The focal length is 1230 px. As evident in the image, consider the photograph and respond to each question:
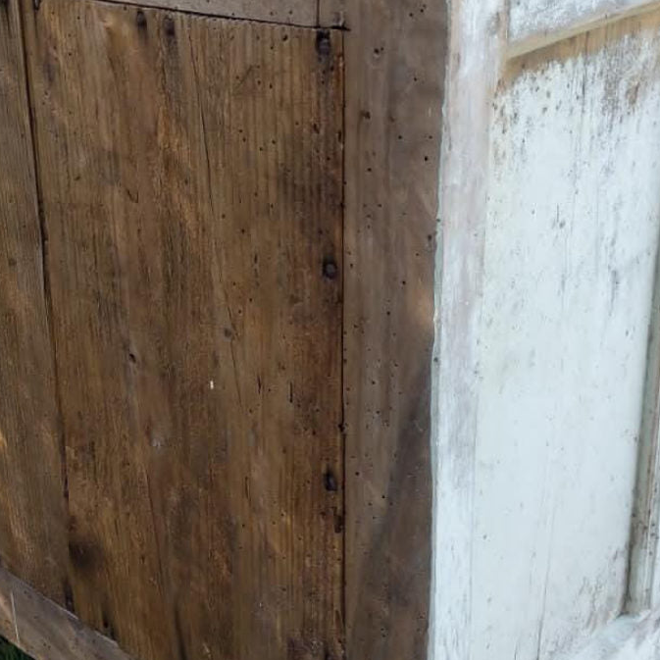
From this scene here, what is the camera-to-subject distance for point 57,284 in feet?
5.83

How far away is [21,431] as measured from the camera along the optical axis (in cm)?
199

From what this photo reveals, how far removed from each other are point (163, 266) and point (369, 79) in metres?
0.45

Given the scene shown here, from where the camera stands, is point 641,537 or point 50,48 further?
point 641,537

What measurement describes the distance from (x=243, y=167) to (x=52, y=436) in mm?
708

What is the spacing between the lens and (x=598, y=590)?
1.89 m

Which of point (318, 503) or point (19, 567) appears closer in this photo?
point (318, 503)

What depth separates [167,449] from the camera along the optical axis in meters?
1.71

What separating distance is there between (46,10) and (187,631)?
35.8 inches

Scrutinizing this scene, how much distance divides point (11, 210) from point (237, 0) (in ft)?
2.05

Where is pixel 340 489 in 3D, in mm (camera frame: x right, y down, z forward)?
(13, 190, 1467)

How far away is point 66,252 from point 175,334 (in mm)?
244

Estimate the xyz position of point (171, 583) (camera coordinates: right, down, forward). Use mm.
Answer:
(-235, 375, 1810)

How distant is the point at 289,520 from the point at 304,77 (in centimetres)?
57

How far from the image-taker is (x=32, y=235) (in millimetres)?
1788

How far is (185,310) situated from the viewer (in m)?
1.58

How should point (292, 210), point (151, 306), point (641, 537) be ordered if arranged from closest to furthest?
point (292, 210) → point (151, 306) → point (641, 537)

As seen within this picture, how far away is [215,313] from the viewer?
1.54 metres

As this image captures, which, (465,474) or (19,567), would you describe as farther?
(19,567)

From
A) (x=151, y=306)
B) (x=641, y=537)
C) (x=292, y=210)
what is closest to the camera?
(x=292, y=210)

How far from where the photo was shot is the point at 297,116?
1334 mm

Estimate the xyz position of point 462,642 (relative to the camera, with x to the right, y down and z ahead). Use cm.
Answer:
(16, 39, 154)

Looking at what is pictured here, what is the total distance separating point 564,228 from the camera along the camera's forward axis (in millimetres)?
1525
